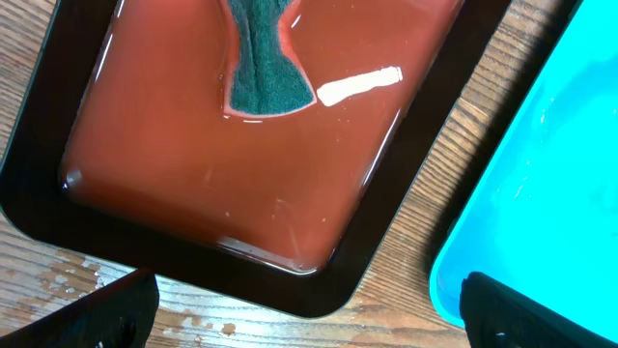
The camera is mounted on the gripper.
In the plane normal to the approach direction, the tool must move to align with the green sponge by 0.019m to the left and 0.040m up.
Depth-wise, along the approach, the green sponge lies in front of the fingers by 0.092m.
